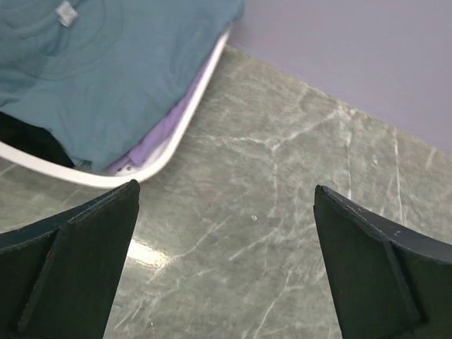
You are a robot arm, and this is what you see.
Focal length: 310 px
Q: would 10cm of forward travel leave the gripper short of the lilac cloth at [158, 134]
True or false?
A: True
Q: Would the hand remain short of the teal shirt at [96, 80] following a 10cm forward move along its axis? True or false?
A: True
Q: Checking alignment with the lilac cloth at [158, 134]: does the arm go left or right? Reply in plain English.
A: Looks like left.
